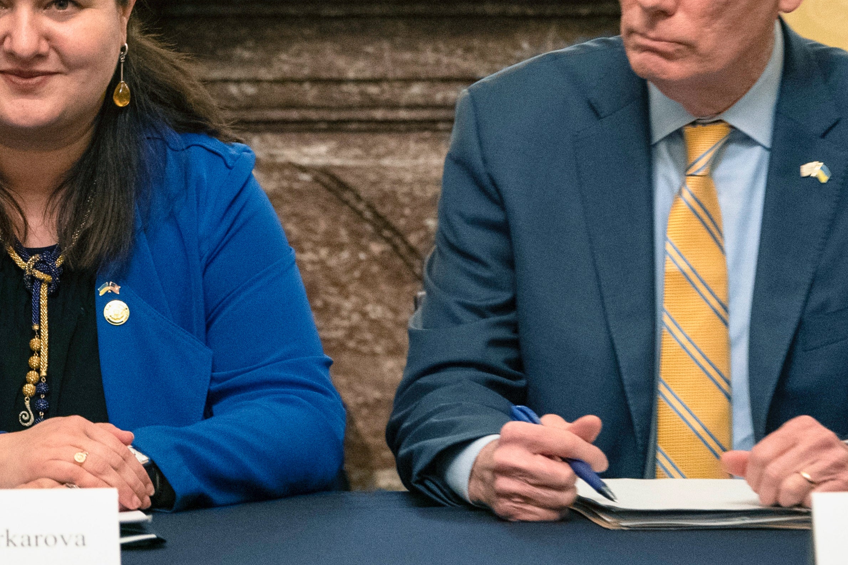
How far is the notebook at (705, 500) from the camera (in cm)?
440.8
